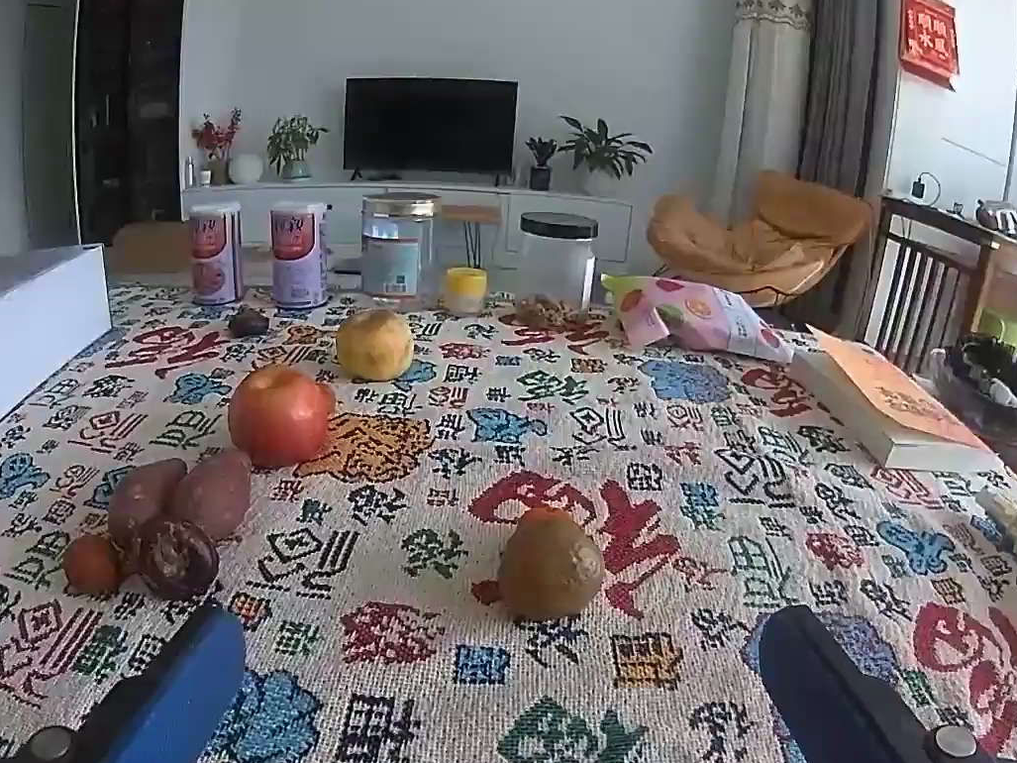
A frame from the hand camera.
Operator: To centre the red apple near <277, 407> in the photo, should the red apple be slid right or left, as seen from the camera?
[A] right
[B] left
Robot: A
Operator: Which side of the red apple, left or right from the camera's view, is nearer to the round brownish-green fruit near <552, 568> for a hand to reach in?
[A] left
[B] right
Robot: B
